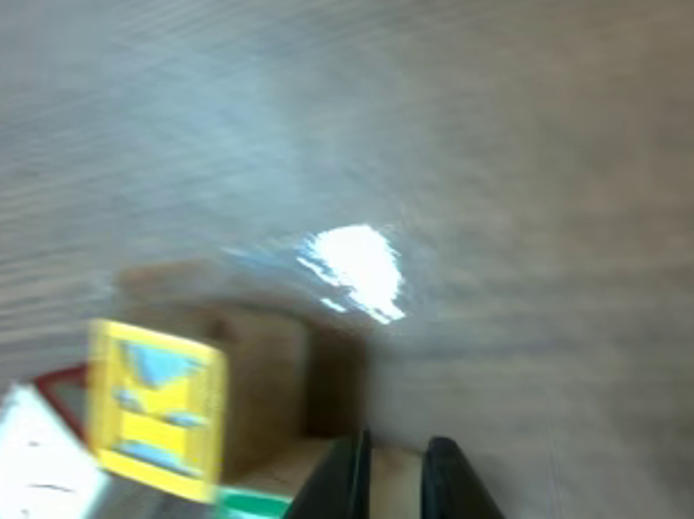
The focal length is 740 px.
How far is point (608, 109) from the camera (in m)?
0.131
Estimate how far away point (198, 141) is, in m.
0.170
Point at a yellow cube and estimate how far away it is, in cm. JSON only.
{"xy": [157, 404], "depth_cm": 13.7}
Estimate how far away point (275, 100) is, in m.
0.161
